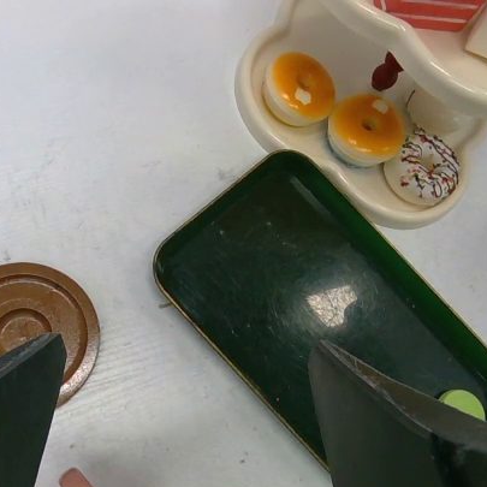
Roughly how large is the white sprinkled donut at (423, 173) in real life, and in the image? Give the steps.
True size ~ 6.1 cm
Opposite edges: (400, 150), (450, 194)
Apparent size = sqrt((450 - 400)**2 + (194 - 150)**2) = 67 px
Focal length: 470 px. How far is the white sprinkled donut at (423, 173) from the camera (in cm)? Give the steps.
Distance from the camera = focal length * true size / apparent size = 470 * 6.1 / 67 = 42.8 cm
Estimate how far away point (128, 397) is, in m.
0.345
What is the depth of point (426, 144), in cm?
43.4
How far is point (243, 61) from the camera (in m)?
0.430
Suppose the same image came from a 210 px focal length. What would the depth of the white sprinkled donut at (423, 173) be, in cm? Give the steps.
Distance from the camera = focal length * true size / apparent size = 210 * 6.1 / 67 = 19.1 cm
